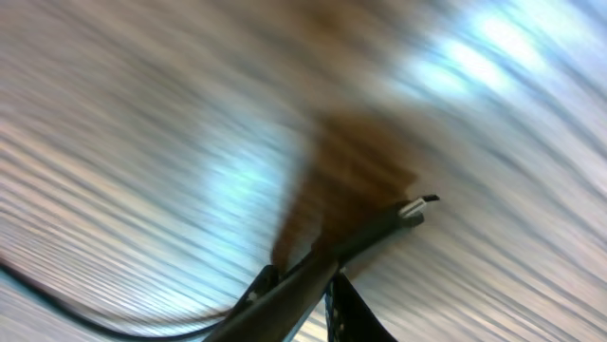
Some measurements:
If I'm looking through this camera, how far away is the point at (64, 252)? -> 10.8 centimeters
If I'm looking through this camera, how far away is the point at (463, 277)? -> 9.0 centimeters
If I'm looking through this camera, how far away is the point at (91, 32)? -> 6.7 centimeters
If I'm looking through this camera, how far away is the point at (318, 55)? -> 6.4 centimeters
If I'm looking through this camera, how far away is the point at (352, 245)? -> 8.3 centimeters
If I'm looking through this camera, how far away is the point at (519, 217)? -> 7.7 centimeters
